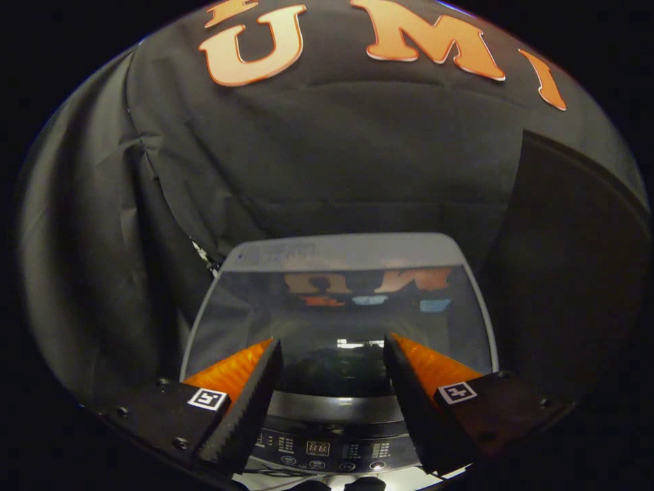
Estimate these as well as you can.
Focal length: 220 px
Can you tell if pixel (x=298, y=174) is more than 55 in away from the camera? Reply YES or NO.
NO
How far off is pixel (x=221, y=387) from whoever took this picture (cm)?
~7.6 cm
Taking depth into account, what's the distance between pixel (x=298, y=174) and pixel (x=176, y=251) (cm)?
~54.3 cm
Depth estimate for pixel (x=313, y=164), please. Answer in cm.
~55.0 cm
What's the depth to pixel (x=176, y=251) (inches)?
~26.2 in
